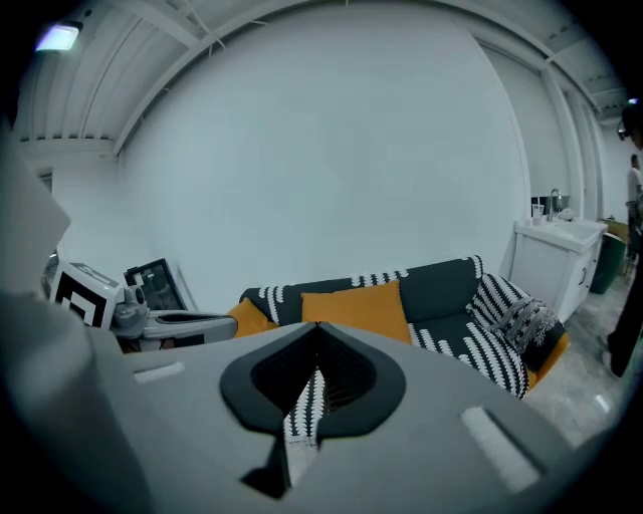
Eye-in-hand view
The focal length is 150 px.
<question>how far away is the point at <280, 323> from the camera in this shot
(A) 88 centimeters (B) 54 centimeters (C) 34 centimeters</question>
<answer>A</answer>
<question>which of the point at <350, 161> and the point at <334, 272> does the camera see from farther away
(A) the point at <350, 161> (B) the point at <334, 272></question>
<answer>B</answer>
<question>What's the distance to the point at <394, 273> from the camera position?
(A) 77 centimeters (B) 27 centimeters (C) 130 centimeters (D) 46 centimeters</question>
<answer>A</answer>
<question>So how far away from us is the point at <435, 298> in this picture?
(A) 20 centimeters (B) 38 centimeters (C) 11 centimeters (D) 69 centimeters</question>
<answer>D</answer>
<question>Estimate depth: the point at <214, 139>.
(A) 145 centimeters (B) 37 centimeters (C) 73 centimeters (D) 19 centimeters</question>
<answer>C</answer>
<question>I need the actual distance from the point at <214, 139> to the point at <282, 285>, not the on-screen one.
(A) 320 centimeters (B) 109 centimeters (C) 156 centimeters (D) 223 centimeters</question>
<answer>B</answer>
<question>Can you tell how far the point at <282, 285> is from the camera?
(A) 93 centimeters (B) 56 centimeters</question>
<answer>A</answer>
